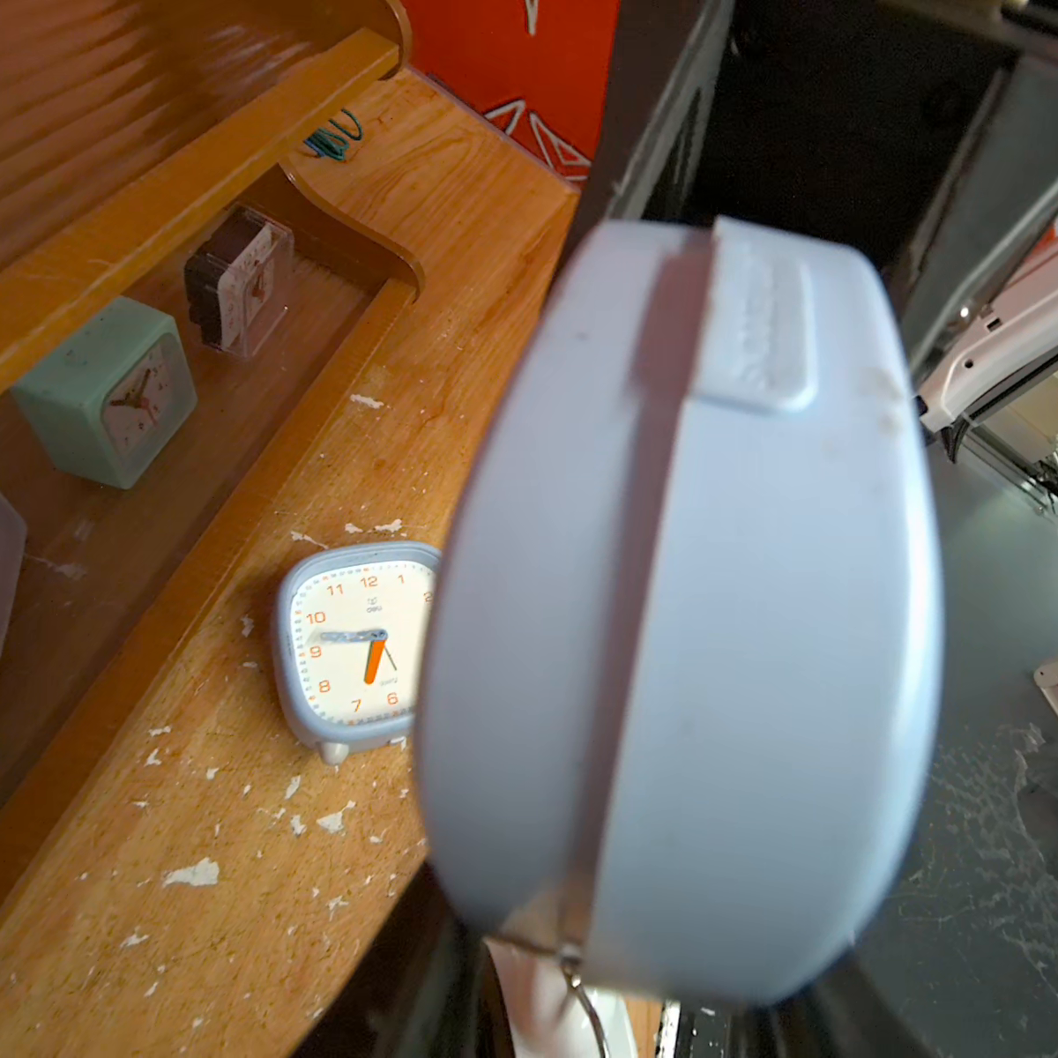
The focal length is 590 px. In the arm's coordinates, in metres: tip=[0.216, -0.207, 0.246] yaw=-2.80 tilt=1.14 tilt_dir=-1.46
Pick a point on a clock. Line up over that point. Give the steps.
Clock: at (356, 597)
Where the gripper would land: (604, 847)
Offset right in the picture ≈ -0.040 m
Offset up in the picture ≈ 0.128 m
Picture right, in the arm's axes = (cos(yaw), sin(yaw)) = (cos(-2.80), sin(-2.80)) = (-0.942, -0.335)
Picture up, in the arm's axes = (-sin(yaw), cos(yaw)) = (0.335, -0.942)
Move = offset right × picture right + offset up × picture up = -0.040 × (-0.942, -0.335) + 0.128 × (0.335, -0.942) = (0.081, -0.107) m
Target = tip + move = (0.216, -0.207) + (0.081, -0.107) = (0.297, -0.314) m
Distance to move = √(0.081² + (-0.107)²) = 0.134 m
Lined up to begin with (within 0.02 m)? 0.134 ≥ 0.02, so no
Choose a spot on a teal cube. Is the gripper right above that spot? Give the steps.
Teal cube: at (103, 398)
Where the gripper would land: (604, 847)
Offset right in the picture ≈ -0.155 m
Offset up in the picture ≈ 0.163 m
Picture right, in the arm's axes = (cos(yaw), sin(yaw)) = (cos(-2.80), sin(-2.80)) = (-0.942, -0.335)
Picture up, in the arm's axes = (-sin(yaw), cos(yaw)) = (0.335, -0.942)
Move = offset right × picture right + offset up × picture up = -0.155 × (-0.942, -0.335) + 0.163 × (0.335, -0.942) = (0.201, -0.102) m
Target = tip + move = (0.216, -0.207) + (0.201, -0.102) = (0.417, -0.309) m
Distance to move = √(0.201² + (-0.102)²) = 0.225 m
Lined up (within 0.02 m)? 0.225 ≥ 0.02, so no
